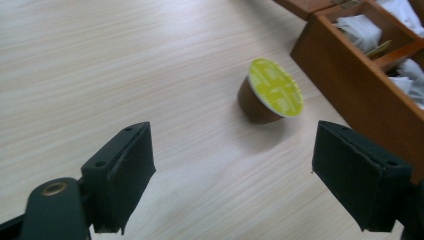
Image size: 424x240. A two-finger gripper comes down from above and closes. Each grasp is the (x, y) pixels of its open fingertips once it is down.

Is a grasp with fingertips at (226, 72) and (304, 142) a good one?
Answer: Yes

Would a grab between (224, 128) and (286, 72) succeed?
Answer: Yes

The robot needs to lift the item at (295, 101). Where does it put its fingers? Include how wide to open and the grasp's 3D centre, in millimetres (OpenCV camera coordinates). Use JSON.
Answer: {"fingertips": [[225, 93], [304, 116]], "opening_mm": 70, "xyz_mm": [45, -13, 186]}

